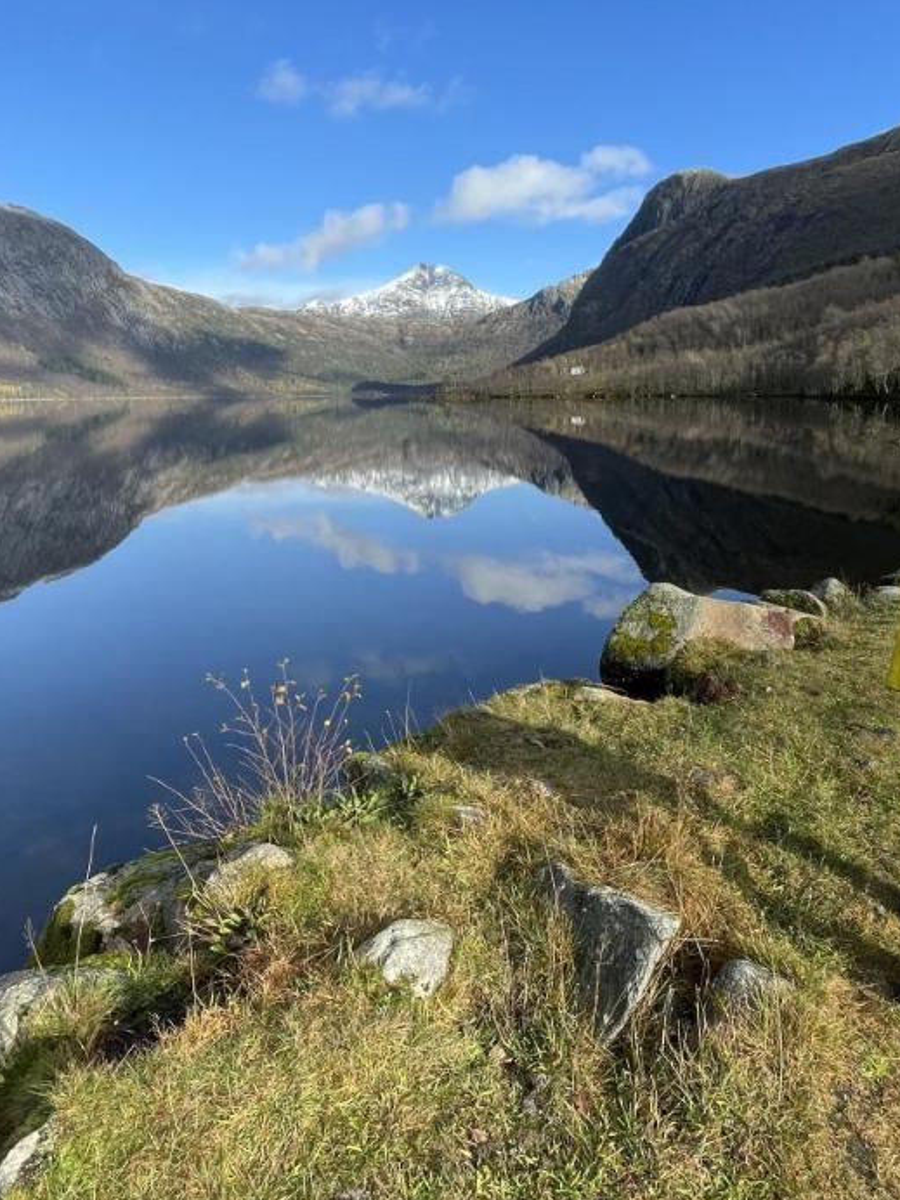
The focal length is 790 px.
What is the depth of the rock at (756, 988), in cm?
378.7
